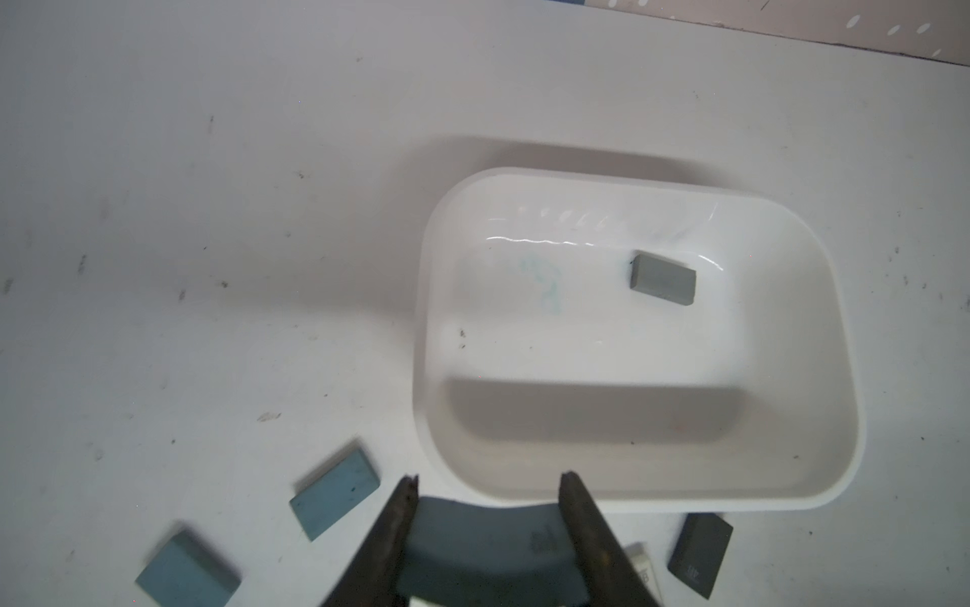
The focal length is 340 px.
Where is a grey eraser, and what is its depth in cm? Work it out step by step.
Pixel: (662, 277)
Edges: (631, 268), (695, 288)
Size in the image = √((695 − 631)² + (288 − 268)²) = 67 px
Actual size ≈ 5.0 cm
Distance = focal length × actual size ÷ size in the image = 340 × 5.0 ÷ 67 = 25.4 cm
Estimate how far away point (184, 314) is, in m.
0.21
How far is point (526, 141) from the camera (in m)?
0.27
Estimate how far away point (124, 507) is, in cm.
19.2
